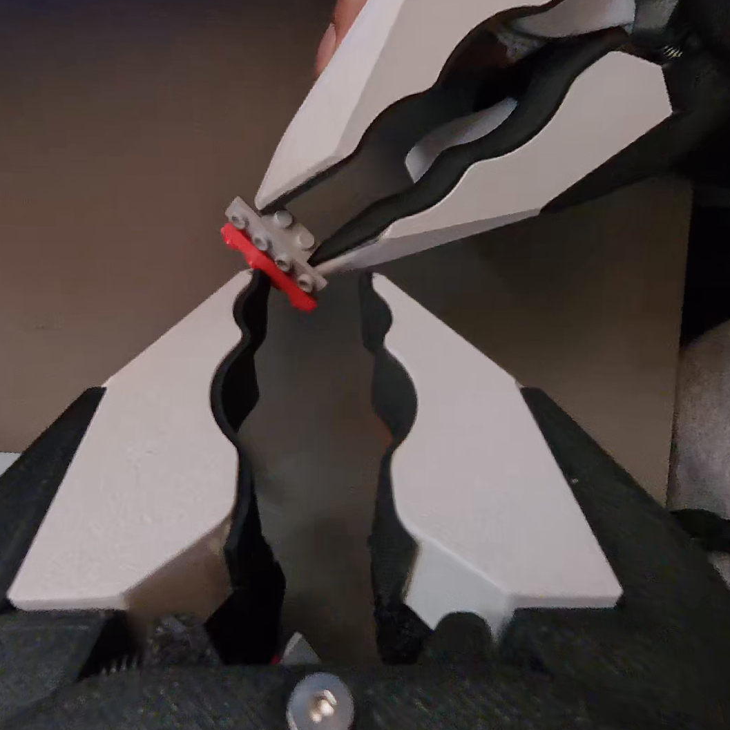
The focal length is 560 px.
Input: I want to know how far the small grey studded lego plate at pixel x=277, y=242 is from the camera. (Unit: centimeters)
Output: about 14.0 cm
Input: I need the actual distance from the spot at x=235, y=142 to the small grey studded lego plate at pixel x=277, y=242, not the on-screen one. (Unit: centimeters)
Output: about 4.6 cm
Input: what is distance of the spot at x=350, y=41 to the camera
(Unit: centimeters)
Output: about 12.2 cm
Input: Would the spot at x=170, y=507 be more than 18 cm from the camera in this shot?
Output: no
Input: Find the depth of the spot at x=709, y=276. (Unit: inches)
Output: about 14.0 in
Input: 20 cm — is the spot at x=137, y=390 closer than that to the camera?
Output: yes
